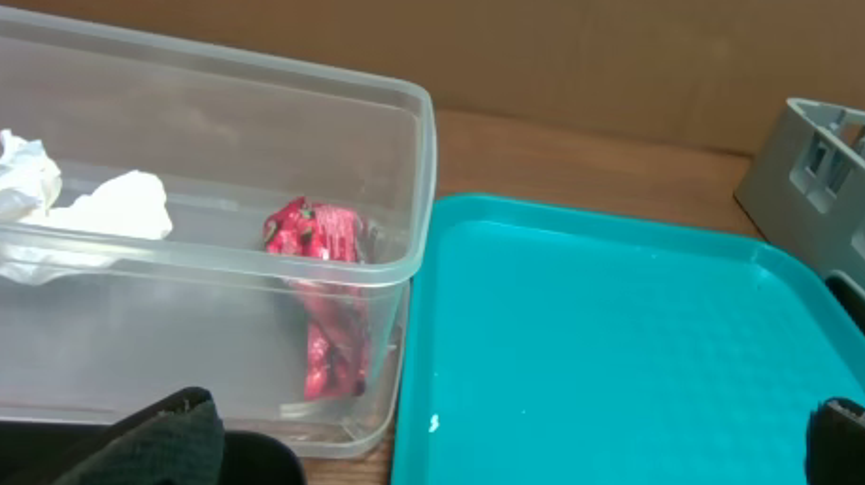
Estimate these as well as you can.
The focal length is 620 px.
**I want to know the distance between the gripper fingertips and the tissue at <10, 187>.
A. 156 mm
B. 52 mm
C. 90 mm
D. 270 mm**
D

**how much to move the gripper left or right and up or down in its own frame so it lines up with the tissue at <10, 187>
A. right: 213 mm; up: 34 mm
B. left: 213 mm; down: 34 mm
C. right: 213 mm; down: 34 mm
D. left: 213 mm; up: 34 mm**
B

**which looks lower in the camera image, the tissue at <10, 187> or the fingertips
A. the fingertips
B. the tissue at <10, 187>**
A

